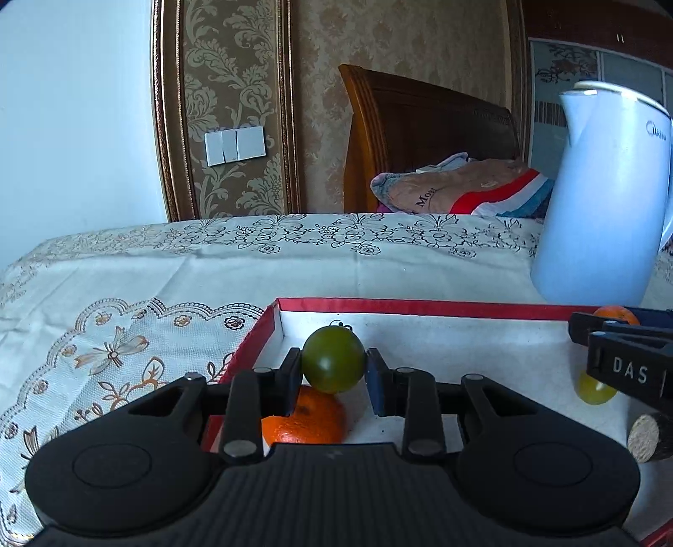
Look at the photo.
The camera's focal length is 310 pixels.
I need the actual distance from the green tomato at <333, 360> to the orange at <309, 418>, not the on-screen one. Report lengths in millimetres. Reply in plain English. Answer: Taking depth into account, the green tomato at <333, 360> and the orange at <309, 418> are 33 mm apart.
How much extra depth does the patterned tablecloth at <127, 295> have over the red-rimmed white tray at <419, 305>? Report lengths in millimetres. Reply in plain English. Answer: Subtracting the depth of the red-rimmed white tray at <419, 305> from that of the patterned tablecloth at <127, 295> gives 79 mm.
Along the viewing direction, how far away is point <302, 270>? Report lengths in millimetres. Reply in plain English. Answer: Seen from the camera, point <302, 270> lies at a depth of 337 mm.
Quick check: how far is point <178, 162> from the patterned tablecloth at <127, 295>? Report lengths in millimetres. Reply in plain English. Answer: The distance separating point <178, 162> and the patterned tablecloth at <127, 295> is roughly 521 mm.
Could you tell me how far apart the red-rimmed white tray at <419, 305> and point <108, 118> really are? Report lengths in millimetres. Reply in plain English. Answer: The vector from the red-rimmed white tray at <419, 305> to point <108, 118> has a length of 826 mm.
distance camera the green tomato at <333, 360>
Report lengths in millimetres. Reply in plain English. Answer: The estimated depth of the green tomato at <333, 360> from the camera is 136 mm.
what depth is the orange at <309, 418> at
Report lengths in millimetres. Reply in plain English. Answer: The range from the camera to the orange at <309, 418> is 140 mm.
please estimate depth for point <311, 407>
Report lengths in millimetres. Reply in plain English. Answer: The camera sees point <311, 407> at a depth of 143 mm.
